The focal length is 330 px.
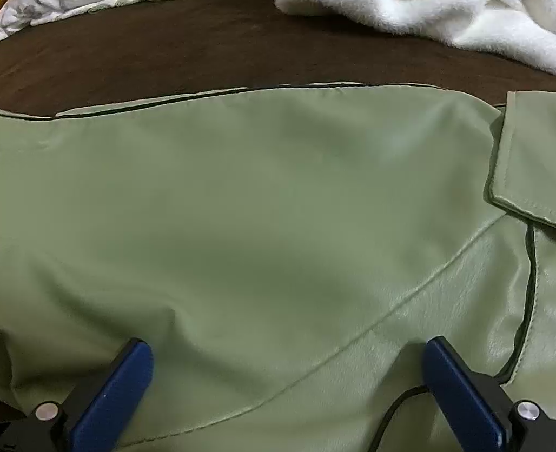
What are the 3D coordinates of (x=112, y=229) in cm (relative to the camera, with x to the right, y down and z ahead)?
(-7.1, 0.1, 13.0)

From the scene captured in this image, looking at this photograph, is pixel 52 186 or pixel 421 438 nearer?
pixel 421 438

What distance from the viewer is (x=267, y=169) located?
14.0 centimetres

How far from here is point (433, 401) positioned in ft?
0.296

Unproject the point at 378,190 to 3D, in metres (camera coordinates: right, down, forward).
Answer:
(0.041, -0.015, 0.133)

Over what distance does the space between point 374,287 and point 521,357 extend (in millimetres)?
62

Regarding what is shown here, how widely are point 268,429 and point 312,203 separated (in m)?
0.083

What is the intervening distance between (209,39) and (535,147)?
27.1cm

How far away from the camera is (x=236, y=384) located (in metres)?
0.098

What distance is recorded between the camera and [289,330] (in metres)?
0.105

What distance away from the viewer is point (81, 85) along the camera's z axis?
0.238 m

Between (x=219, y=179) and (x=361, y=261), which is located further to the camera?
(x=219, y=179)

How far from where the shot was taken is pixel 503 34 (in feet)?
0.815

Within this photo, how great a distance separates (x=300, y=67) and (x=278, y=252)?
167 mm

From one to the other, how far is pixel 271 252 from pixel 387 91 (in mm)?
125

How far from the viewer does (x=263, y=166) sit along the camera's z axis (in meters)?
0.141

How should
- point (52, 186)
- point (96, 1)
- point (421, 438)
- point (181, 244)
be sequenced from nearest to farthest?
1. point (421, 438)
2. point (181, 244)
3. point (52, 186)
4. point (96, 1)

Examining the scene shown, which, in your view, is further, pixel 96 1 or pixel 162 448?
pixel 96 1

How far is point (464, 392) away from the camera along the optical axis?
0.071 metres

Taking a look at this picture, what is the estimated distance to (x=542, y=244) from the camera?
114mm

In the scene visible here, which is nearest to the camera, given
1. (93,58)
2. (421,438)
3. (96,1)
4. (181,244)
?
(421,438)

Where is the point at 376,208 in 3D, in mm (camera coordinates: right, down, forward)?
(38, -7, 127)

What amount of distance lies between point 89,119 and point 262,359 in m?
0.171
